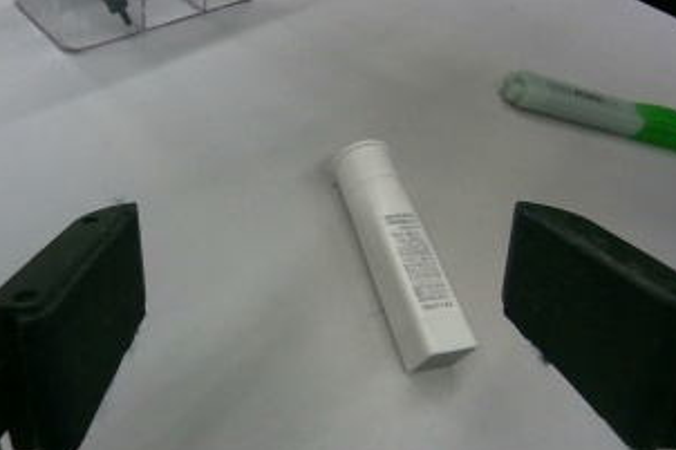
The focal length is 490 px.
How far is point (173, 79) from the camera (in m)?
0.242
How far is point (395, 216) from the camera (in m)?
0.180
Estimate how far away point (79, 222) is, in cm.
8.8
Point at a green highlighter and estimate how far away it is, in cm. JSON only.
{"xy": [607, 110], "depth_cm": 28.3}
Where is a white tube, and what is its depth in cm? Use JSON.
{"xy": [399, 256], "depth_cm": 17.1}
